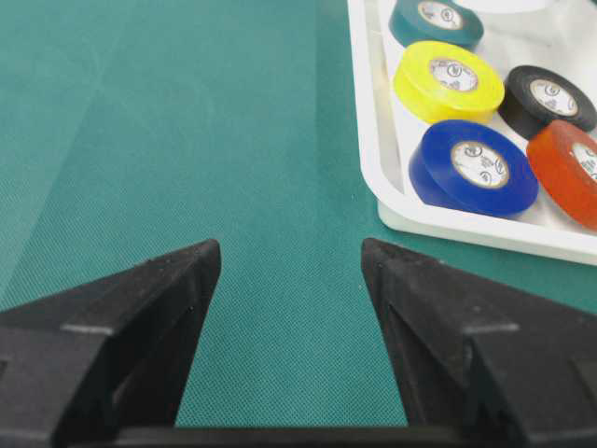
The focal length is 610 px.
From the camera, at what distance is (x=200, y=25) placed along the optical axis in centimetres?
41.3

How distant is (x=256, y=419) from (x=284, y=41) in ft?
0.888

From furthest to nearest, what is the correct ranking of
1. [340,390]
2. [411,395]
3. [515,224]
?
1. [515,224]
2. [340,390]
3. [411,395]

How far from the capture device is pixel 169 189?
31.5 cm

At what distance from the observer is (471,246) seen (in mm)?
319

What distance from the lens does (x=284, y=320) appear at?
0.898 feet

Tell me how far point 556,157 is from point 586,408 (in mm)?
286

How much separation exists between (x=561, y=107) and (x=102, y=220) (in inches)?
11.51

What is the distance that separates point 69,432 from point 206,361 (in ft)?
0.584

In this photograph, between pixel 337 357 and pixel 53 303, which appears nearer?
pixel 53 303

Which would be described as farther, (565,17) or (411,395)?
(565,17)

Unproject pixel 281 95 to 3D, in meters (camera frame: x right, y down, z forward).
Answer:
(-0.008, -0.086, 0.379)

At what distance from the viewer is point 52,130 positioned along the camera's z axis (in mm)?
330

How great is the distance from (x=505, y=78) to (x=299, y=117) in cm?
15.1

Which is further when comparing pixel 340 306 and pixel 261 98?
pixel 261 98

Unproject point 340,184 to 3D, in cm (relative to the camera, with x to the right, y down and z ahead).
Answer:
(2.5, -2.7, 33.5)

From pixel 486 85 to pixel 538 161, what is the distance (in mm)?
64

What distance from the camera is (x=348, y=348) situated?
0.882ft

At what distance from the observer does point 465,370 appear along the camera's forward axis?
8.7cm

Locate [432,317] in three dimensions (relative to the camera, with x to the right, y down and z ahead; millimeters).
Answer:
(23, 14, 101)

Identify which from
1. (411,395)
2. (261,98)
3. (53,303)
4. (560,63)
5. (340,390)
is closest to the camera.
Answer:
(53,303)

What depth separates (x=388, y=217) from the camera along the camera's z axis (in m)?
0.309

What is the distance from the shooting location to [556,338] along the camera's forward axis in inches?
3.27
